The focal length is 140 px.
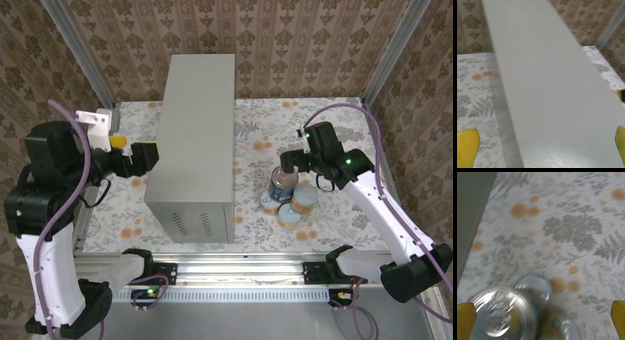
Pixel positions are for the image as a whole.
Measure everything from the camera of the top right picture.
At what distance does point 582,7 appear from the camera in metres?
0.728

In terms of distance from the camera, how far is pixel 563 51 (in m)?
0.310

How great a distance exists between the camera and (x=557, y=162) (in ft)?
0.568

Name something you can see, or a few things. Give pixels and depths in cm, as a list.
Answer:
- counter [547, 87]: 24.0 cm

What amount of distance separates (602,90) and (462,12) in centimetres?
60.1

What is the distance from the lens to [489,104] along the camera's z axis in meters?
0.561

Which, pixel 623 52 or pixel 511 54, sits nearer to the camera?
pixel 511 54

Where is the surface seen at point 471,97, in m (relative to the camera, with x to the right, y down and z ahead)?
(-0.285, 0.054, 0.562)

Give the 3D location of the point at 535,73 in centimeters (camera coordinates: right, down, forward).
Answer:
(-0.9, -2.0, 25.3)

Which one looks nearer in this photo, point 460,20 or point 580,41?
point 460,20

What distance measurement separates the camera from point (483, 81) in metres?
0.619

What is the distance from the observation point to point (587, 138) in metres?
0.202

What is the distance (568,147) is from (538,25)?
0.956 ft

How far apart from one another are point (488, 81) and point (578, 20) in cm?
60.8

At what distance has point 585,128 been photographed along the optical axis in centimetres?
21.0

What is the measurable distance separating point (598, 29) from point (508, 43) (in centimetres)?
83.6

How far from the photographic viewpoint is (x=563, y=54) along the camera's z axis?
1.002ft

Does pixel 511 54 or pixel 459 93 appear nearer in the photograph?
pixel 511 54
